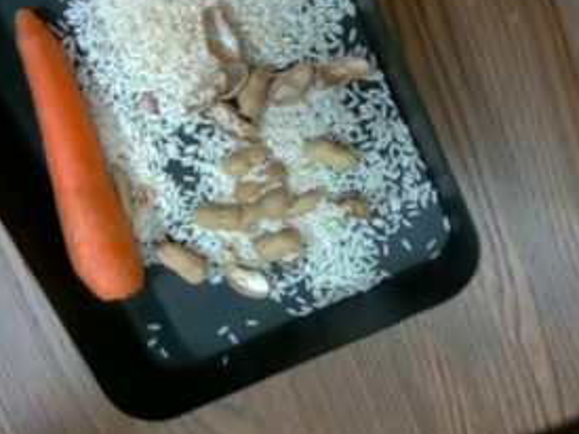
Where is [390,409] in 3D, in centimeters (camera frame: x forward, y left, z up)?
(35.6, -5.4, -10.2)

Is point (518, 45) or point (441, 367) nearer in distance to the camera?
point (518, 45)

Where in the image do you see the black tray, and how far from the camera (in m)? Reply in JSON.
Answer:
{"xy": [253, 361], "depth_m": 0.352}

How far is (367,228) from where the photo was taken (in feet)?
1.096

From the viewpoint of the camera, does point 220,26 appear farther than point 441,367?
No

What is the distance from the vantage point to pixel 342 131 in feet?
1.072

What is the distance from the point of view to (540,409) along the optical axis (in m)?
0.345

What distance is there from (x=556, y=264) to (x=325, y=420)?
14.7 centimetres

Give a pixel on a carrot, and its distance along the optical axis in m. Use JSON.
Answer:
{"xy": [72, 156], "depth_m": 0.326}

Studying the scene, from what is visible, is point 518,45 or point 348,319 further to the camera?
point 348,319

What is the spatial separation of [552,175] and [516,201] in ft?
0.070

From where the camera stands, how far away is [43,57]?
0.327 meters

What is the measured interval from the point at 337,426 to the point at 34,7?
0.815 feet

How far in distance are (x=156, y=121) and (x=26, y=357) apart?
0.471 feet

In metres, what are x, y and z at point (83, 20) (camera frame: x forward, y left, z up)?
(0.329, 0.090, 0.088)

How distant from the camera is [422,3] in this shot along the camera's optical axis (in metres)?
0.315

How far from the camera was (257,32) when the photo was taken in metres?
0.322

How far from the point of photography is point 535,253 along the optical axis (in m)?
0.330

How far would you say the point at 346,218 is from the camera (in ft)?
1.094
